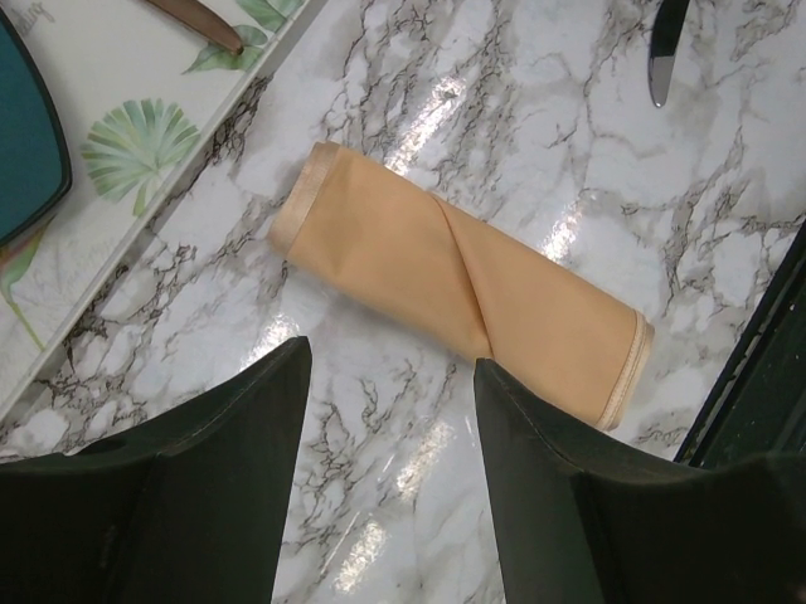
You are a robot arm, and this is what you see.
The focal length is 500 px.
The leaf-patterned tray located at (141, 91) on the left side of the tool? Yes.
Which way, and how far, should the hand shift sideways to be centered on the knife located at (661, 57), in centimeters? 20 centimeters right.
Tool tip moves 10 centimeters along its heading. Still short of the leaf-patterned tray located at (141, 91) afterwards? Yes.
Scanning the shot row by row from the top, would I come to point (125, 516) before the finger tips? No.
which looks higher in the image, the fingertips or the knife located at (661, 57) The knife located at (661, 57).
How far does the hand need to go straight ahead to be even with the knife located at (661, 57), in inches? 12 inches.
